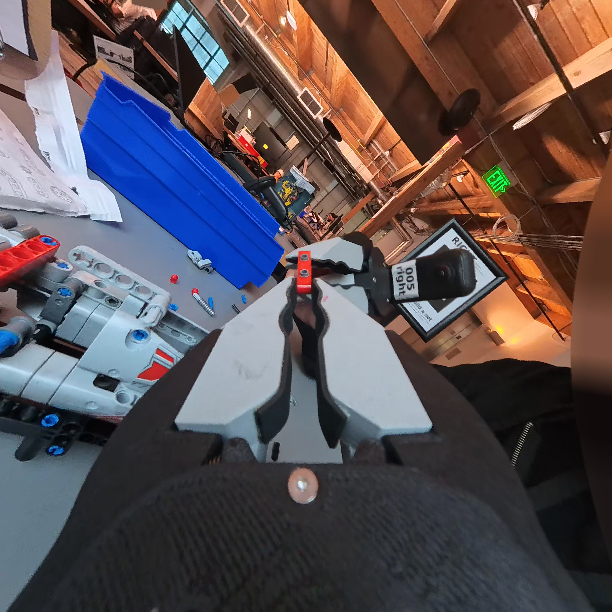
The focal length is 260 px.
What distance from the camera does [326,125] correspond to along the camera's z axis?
12.489 ft

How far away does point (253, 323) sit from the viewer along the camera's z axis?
0.321 feet

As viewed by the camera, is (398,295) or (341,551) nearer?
(341,551)

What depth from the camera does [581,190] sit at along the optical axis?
9.666ft

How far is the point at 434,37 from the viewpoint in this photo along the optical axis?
3.069 m

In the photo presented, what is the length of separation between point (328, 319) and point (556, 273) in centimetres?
538.1

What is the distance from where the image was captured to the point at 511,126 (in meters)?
3.277

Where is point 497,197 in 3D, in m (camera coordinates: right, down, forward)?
(2.625, -1.486, 3.565)

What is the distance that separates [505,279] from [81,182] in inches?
38.37

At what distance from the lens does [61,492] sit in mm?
116

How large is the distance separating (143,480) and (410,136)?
434.2cm

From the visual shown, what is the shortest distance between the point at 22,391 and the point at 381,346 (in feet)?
0.414

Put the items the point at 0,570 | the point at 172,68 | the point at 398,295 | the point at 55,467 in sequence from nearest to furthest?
the point at 0,570 → the point at 55,467 → the point at 398,295 → the point at 172,68

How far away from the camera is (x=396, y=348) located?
8.7 centimetres

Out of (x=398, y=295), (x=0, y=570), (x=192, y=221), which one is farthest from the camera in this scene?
(x=192, y=221)

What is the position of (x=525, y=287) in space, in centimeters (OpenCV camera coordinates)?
(413.1, -34.3, 490.7)

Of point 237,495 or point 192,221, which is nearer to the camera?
point 237,495

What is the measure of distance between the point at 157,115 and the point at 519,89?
4215 mm

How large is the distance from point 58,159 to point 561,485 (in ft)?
1.972

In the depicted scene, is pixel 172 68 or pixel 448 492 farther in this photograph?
pixel 172 68

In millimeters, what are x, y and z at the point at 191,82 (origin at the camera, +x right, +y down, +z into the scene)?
(-321, -624, 721)

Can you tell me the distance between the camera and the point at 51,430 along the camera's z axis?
10.6 cm

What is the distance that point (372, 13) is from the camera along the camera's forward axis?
10.095 ft
